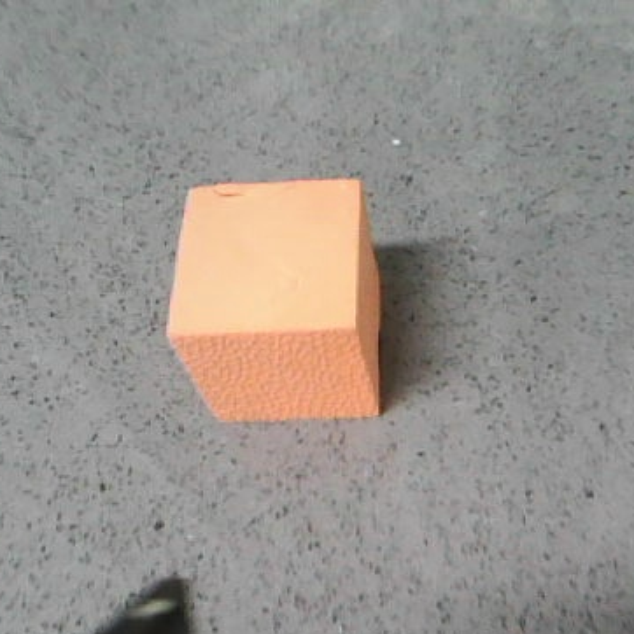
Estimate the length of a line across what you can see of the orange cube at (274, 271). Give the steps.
Actual size ~ 8.3 cm
Edge pixels: (274, 183), (274, 419)
Size in the image = 419 - 183 = 236 px
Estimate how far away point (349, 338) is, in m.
0.27
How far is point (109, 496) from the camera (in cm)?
30.8
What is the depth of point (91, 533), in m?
0.30
